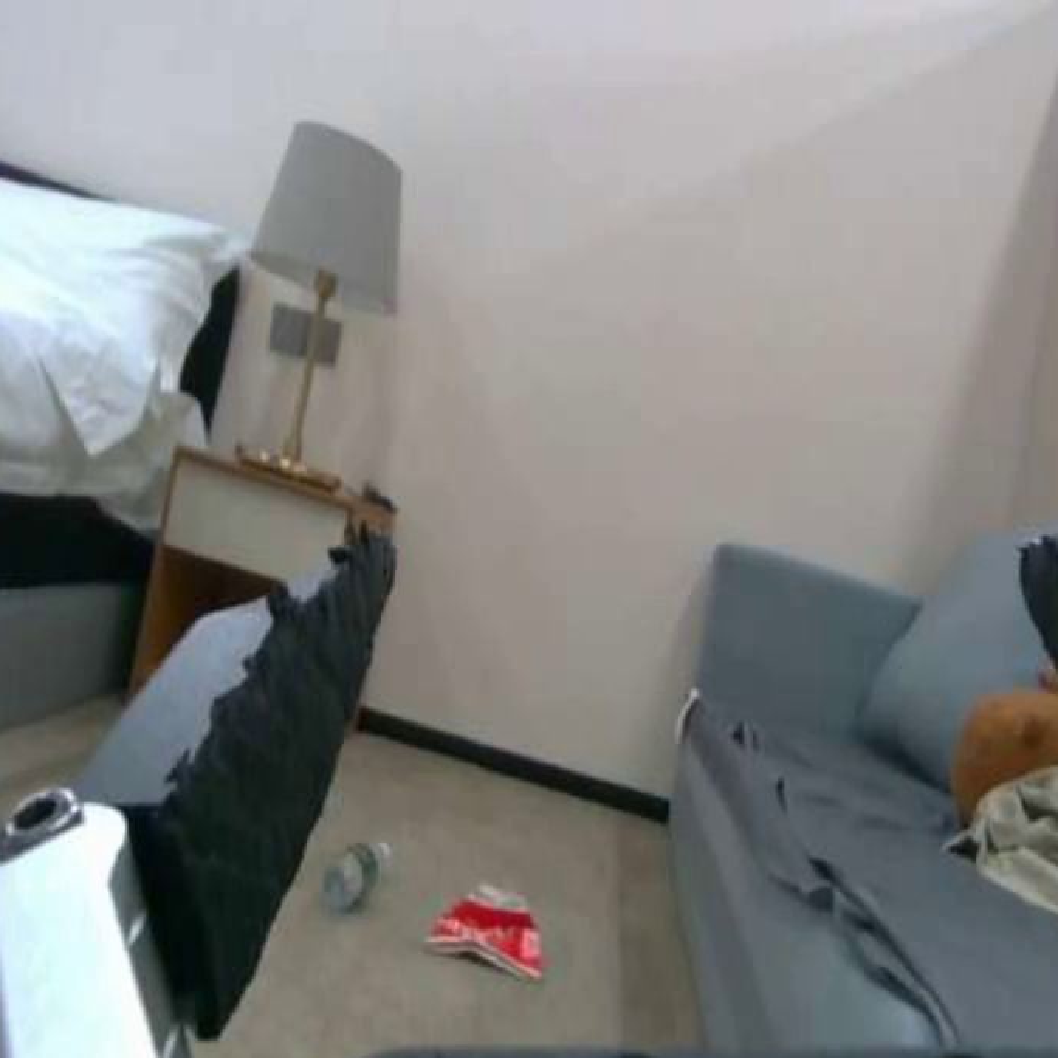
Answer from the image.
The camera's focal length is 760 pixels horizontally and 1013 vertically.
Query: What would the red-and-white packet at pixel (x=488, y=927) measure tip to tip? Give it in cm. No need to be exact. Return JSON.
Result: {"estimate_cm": 15}
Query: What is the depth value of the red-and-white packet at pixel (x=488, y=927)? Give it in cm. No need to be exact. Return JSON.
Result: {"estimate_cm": 115}
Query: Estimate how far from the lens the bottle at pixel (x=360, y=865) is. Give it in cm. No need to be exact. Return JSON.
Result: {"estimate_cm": 114}
